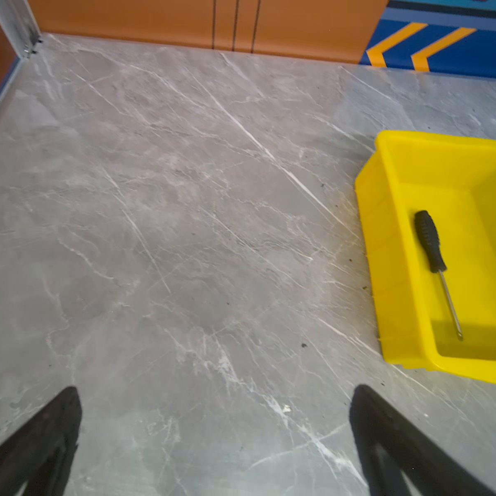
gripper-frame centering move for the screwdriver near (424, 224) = right by 248 mm, then down by 45 mm
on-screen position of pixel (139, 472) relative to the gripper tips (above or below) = below
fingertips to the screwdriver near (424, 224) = 355 mm
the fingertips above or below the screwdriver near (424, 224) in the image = below
